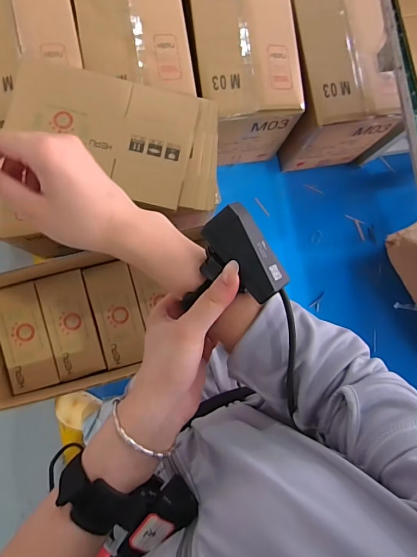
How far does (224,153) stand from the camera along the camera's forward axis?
1.319 meters

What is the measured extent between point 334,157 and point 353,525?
137.1 centimetres

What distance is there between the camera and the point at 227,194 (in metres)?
1.428

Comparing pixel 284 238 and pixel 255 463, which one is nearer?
pixel 255 463

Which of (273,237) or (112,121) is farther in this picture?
(273,237)

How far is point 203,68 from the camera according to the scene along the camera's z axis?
109.4cm

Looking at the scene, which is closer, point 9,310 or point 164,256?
point 164,256

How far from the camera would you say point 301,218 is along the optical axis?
149.9cm

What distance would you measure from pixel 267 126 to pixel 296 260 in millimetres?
516

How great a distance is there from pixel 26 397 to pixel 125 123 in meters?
0.703

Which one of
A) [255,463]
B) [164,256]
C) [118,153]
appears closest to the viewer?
[255,463]

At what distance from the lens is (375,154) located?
4.736ft

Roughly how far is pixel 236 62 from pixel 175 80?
17.8 centimetres

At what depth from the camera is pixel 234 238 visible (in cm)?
27.7

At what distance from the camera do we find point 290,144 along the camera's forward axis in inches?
51.62

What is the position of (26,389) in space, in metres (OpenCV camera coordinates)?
(-0.449, 0.273, 0.971)

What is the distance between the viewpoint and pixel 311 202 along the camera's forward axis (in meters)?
1.526

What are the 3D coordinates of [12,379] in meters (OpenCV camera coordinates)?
(-0.483, 0.248, 0.968)

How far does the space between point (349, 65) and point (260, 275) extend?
1096mm

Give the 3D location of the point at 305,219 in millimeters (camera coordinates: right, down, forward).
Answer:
(370, -225, 1501)

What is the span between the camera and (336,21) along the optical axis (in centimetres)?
112.7

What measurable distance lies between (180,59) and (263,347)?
103.2 cm

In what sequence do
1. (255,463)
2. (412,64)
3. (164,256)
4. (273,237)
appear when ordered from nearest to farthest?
(255,463)
(164,256)
(412,64)
(273,237)
